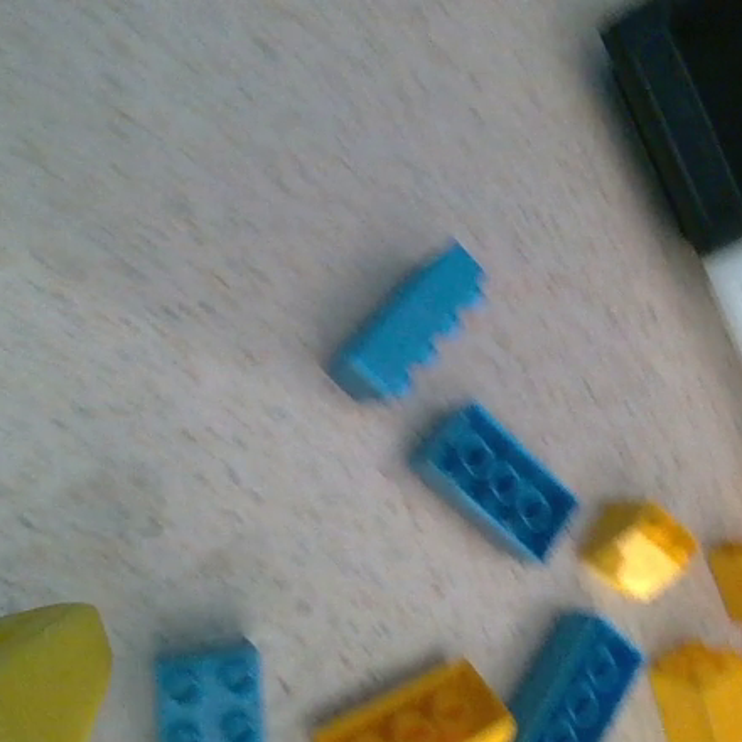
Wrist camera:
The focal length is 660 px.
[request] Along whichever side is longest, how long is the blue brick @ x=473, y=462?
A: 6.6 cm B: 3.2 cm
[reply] A: 6.6 cm
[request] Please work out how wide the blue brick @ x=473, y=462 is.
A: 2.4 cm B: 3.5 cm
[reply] B: 3.5 cm
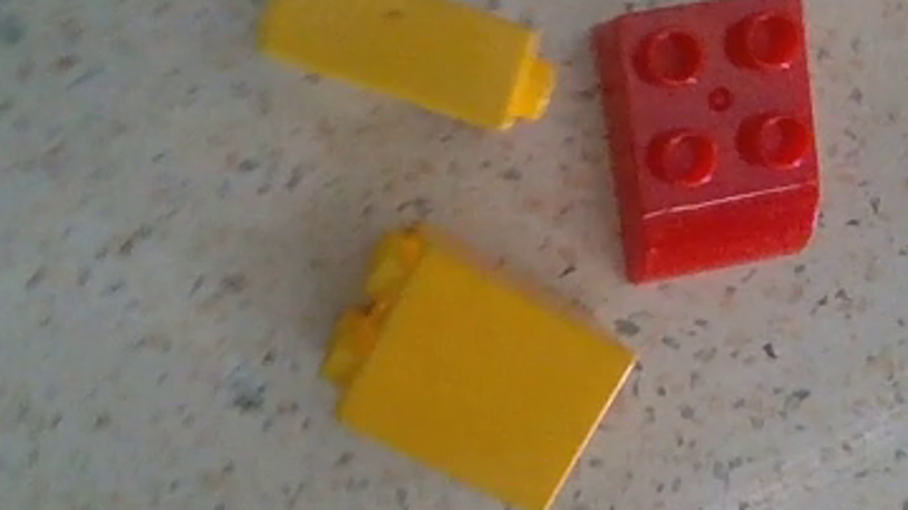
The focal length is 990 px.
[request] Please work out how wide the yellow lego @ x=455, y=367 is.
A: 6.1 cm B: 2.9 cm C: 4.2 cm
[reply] C: 4.2 cm
